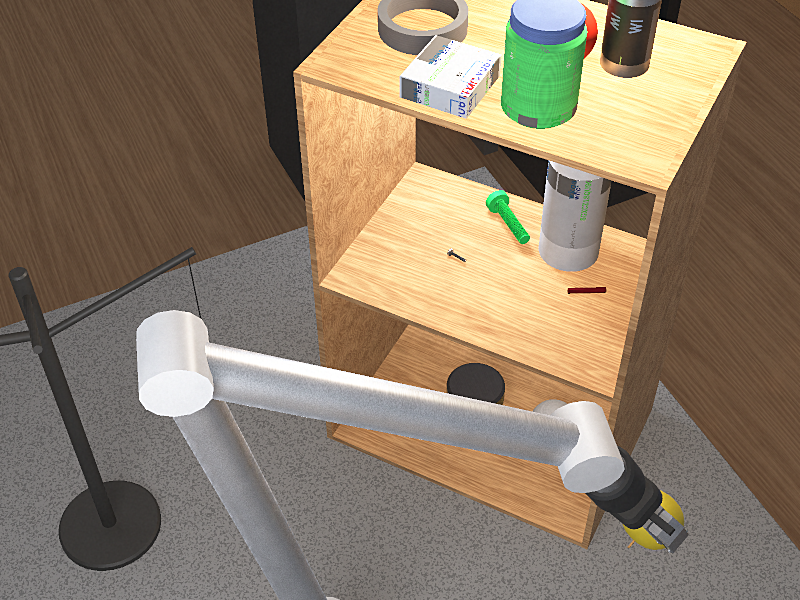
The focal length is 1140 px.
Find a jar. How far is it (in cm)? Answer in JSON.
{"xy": [543, 62], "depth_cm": 104.0}
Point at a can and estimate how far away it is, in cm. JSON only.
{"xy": [477, 383], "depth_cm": 165.0}
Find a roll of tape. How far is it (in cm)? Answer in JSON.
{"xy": [420, 37], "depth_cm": 117.0}
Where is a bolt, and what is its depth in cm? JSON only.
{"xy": [507, 215], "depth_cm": 145.0}
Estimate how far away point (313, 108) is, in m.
1.219
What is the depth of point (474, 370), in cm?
166.6
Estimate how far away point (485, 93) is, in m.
1.139
